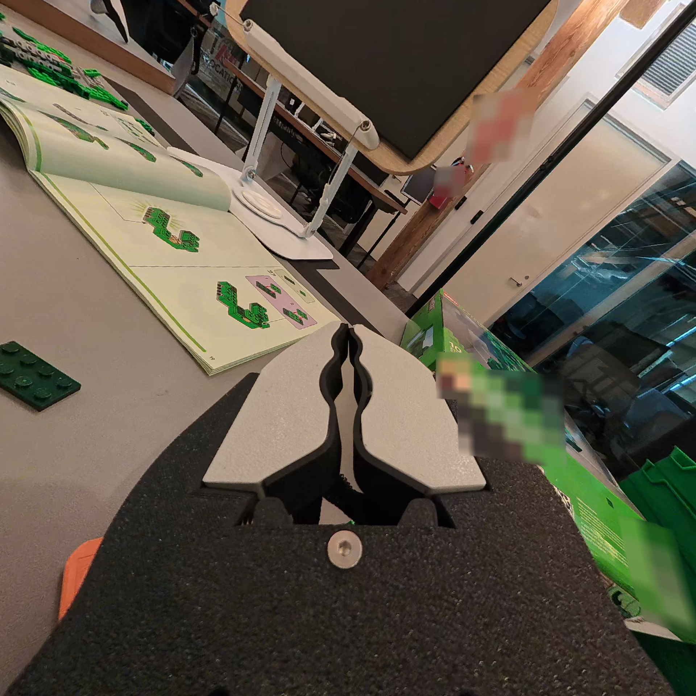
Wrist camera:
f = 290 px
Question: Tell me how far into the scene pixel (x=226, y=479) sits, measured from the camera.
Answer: approx. 0.06 m

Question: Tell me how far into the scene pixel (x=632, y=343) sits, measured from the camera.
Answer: approx. 3.11 m

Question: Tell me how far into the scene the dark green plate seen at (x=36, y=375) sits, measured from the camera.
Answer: approx. 0.12 m

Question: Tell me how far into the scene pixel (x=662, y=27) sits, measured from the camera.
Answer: approx. 2.34 m

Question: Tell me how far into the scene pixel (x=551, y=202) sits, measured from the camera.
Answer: approx. 2.96 m

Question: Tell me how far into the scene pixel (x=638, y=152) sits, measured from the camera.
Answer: approx. 2.63 m

